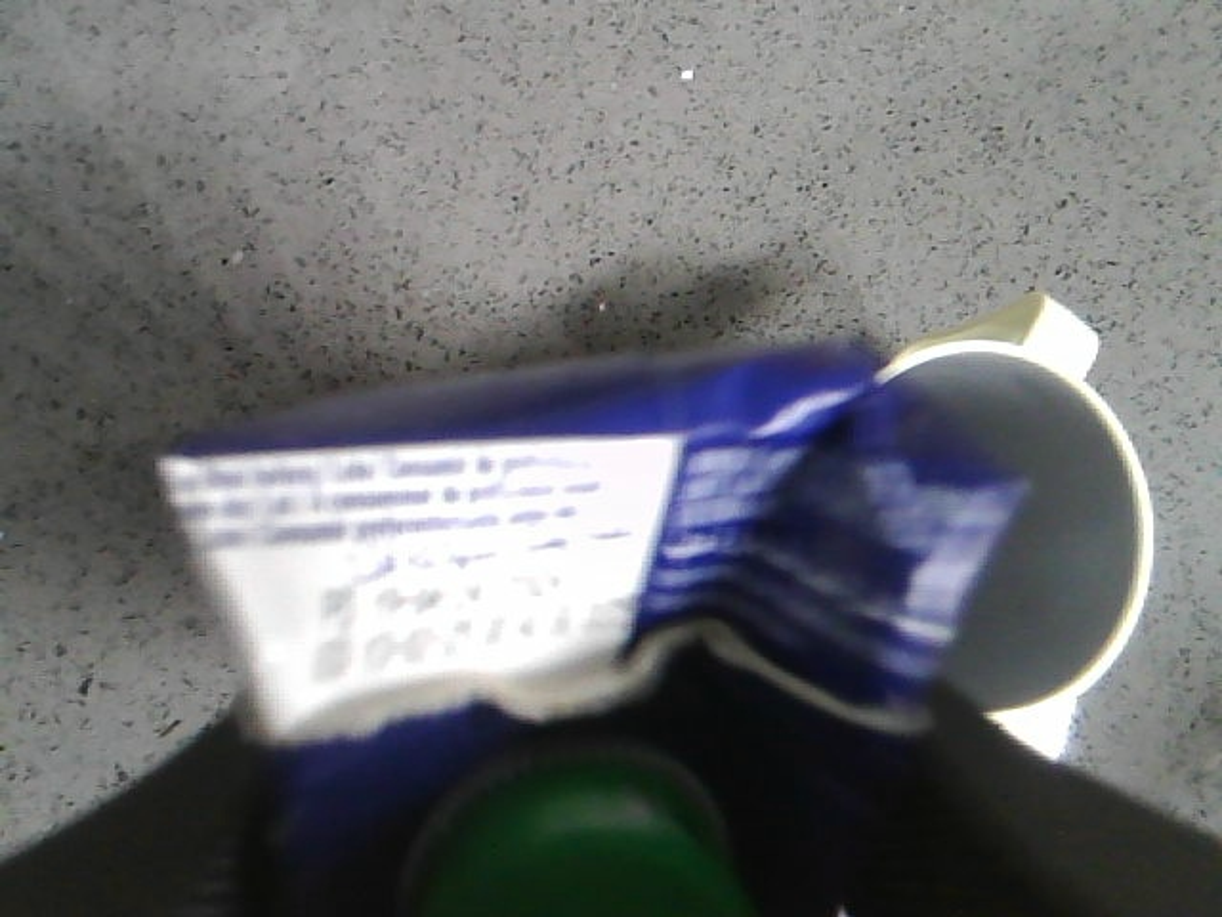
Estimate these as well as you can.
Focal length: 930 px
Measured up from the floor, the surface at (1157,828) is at 9.1 in.
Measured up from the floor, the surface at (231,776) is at 8.3 in.
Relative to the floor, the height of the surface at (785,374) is 8.5 in.
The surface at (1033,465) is 3.1 in above the floor.
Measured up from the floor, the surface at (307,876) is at 8.0 in.
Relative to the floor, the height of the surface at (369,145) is 0.0 in.
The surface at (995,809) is 8.9 in above the floor.
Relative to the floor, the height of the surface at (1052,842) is 9.1 in.
